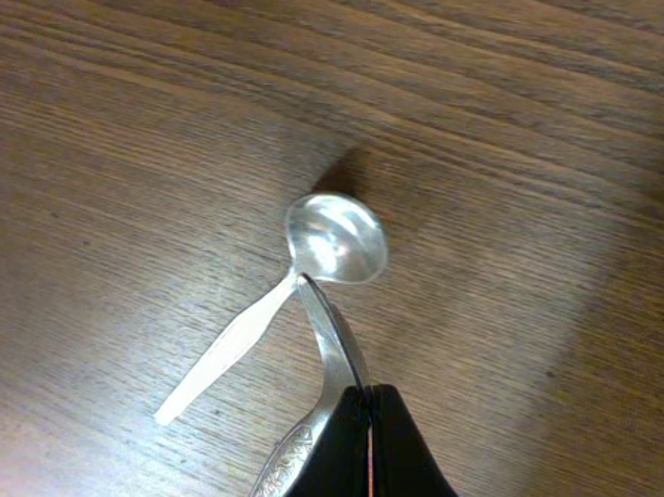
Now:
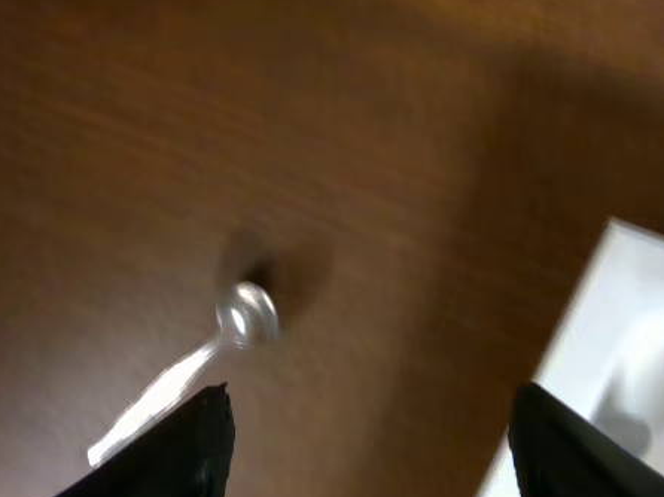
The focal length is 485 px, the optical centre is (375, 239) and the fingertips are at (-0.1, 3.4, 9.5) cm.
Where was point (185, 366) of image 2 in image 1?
[254, 311]
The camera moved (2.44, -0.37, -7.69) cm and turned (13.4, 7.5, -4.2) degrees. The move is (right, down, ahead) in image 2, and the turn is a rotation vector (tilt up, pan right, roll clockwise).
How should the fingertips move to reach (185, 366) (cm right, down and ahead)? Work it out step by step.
Match in image 1: (254, 311)
Lens distortion: small
Corrected for the turn = (254, 311) rotated by (-13.4, -7.5, 4.2) degrees = (163, 427)
Shift in y = 427 - 366 = 61 px
Pixels from centre = 427 - 239 = 188 px
Depth = (focal length * move down - pixels from centre * move ahead) / shift = (485 * (-0.37) - 188 * (-7.69)) / 61 = (-179.45 - (-1445.72)) / 61 = 1266.27 / 61 = 20.8 cm
Right of the camera = (x - centre x) * depth / focal length = (185 - 375) * 20.8 / 485 = -8.1 cm
Down from the camera = (y - centre y) * depth / focal length = (366 - 239) * 20.8 / 485 = 5.4 cm
Offset = (right, down, depth) - fingertips = (-8.1, 5.4, 20.8) - (-0.1, 3.4, 9.5) = (-8.0, 2.0, 11.3) cm
Between the fingers? no
